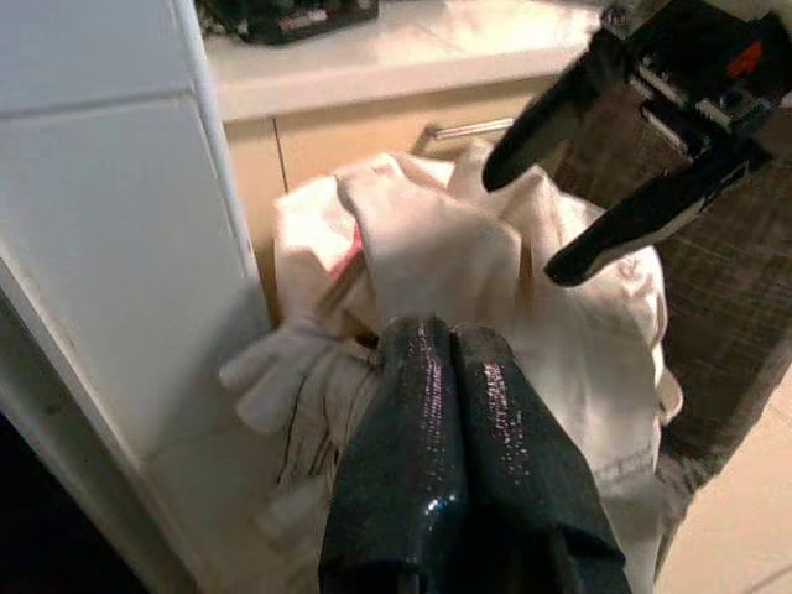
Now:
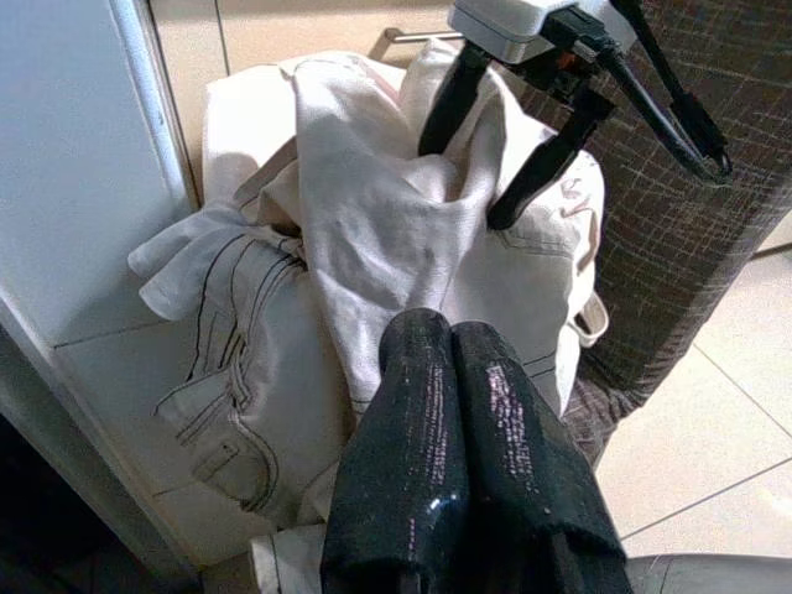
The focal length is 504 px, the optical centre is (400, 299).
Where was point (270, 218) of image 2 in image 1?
[351, 330]
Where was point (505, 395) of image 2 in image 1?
on the gripper
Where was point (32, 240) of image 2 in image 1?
[133, 363]
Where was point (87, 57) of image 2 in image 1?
[188, 203]
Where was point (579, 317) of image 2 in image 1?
[655, 397]
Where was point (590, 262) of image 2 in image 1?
[658, 343]
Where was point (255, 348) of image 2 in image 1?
hidden
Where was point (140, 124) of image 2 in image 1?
[228, 251]
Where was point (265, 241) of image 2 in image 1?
[351, 355]
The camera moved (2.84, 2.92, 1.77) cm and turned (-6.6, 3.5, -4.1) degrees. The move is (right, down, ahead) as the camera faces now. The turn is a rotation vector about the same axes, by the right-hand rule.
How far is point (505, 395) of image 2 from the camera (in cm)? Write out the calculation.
Same point in image 1: it moves with the camera, so can't triangulate
Depth by eye ≈ 6.9 cm
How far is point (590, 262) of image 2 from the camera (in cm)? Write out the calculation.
Same point in image 1: (658, 343)
Lens distortion: small
Corrected for the turn = (658, 343) rotated by (6.6, -3.5, 4.1) degrees = (617, 301)
Parallax in y = 301 − 262 = 39 px
Pixels from centre = 301 − 299 = 2 px
Depth = (focal length × move down − pixels from centre × move ahead) ÷ parallax = (504 × 2.92 − 2 × 1.77) ÷ 39 = (1471.68 − 3.54) ÷ 39 = 1468.14 ÷ 39 = 37.6 cm
